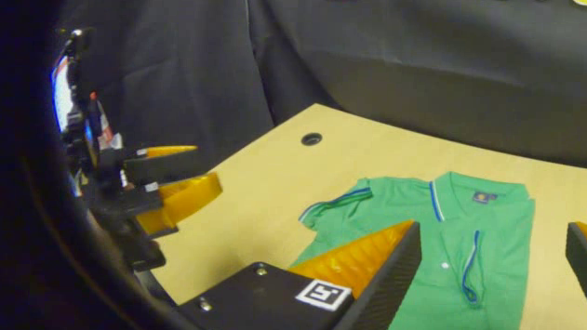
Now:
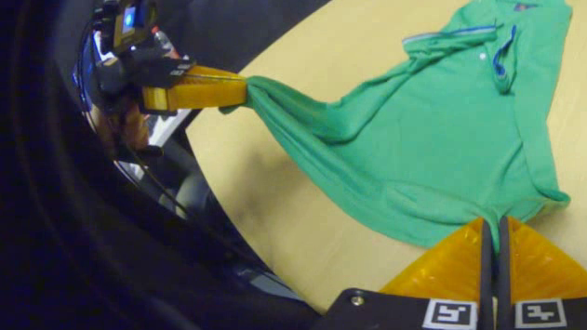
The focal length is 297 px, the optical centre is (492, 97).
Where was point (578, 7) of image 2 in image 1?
[540, 197]
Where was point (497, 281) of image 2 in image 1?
on the gripper
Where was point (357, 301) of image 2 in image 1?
on the gripper
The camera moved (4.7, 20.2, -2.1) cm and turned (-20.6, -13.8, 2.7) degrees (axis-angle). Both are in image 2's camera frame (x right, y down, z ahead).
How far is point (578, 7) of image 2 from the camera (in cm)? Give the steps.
Same point in image 1: (540, 197)
Lens distortion: too large to triangulate
Depth ≈ 52.5 cm
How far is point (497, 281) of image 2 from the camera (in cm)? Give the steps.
Same point in image 1: it moves with the camera, so can't triangulate
Depth ≈ 8.8 cm
